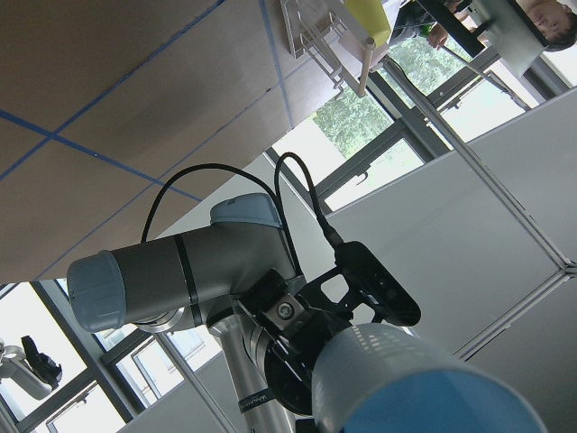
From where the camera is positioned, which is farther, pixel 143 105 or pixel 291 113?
pixel 291 113

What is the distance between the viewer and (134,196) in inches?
40.47

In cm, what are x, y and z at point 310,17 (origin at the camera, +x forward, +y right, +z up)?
(86.2, 4.4, 41.4)

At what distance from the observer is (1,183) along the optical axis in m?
0.651

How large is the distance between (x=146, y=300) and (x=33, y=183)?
427 millimetres

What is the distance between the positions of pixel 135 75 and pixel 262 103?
0.461m

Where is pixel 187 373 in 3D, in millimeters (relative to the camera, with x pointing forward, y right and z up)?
(1355, -329, -501)

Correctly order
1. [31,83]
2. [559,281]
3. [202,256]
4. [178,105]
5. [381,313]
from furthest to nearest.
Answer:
1. [559,281]
2. [178,105]
3. [31,83]
4. [202,256]
5. [381,313]

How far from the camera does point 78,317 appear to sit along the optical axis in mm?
411

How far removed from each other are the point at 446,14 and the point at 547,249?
2.529 feet

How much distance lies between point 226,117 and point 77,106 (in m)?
0.422

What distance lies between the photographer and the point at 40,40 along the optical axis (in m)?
0.484

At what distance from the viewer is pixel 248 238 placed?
47.8cm

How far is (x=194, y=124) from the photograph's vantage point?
92.2 centimetres

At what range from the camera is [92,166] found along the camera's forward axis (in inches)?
30.96

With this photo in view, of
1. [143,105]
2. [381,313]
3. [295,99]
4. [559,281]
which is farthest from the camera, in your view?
[559,281]

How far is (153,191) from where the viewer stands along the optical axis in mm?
1083

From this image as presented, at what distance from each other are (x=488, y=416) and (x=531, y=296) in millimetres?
1325

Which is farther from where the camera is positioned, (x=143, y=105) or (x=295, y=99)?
(x=295, y=99)

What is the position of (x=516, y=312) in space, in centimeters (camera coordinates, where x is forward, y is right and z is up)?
(130.3, 70.7, -29.1)

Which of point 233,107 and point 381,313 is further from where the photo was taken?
point 233,107

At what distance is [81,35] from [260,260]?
35.6 cm

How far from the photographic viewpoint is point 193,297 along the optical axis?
1.474ft
